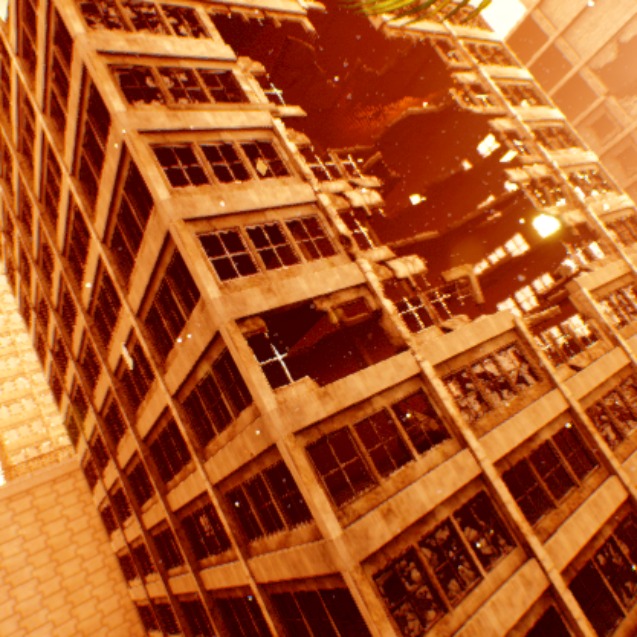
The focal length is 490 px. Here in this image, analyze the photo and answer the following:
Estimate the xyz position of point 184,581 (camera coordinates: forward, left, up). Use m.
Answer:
(19.06, 5.51, -10.72)

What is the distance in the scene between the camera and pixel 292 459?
10525 mm

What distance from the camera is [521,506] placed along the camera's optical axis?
17.2m

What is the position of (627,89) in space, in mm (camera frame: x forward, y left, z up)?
(39210, -22742, 16932)

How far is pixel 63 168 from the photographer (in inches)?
686

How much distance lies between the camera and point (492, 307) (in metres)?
34.3

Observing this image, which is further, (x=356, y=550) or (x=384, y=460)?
(x=384, y=460)

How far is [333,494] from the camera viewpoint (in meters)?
20.7

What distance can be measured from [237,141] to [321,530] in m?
11.3

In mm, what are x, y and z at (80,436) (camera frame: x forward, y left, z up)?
(29708, 15240, -7530)

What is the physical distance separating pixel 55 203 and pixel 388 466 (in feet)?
58.2

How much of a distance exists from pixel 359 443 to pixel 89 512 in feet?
148

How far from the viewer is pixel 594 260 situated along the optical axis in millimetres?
22493

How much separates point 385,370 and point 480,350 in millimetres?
4097

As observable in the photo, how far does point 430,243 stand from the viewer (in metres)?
26.9

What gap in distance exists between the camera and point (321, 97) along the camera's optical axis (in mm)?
26222

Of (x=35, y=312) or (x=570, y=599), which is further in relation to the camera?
(x=35, y=312)

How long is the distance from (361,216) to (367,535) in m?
19.4

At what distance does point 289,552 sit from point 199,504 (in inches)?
215

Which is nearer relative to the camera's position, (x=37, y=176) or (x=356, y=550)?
(x=356, y=550)

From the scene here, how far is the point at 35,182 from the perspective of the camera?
21.2 m

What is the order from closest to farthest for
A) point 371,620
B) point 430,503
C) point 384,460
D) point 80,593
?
point 371,620
point 430,503
point 384,460
point 80,593

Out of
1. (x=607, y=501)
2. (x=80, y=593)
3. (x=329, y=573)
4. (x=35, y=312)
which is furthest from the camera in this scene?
(x=80, y=593)
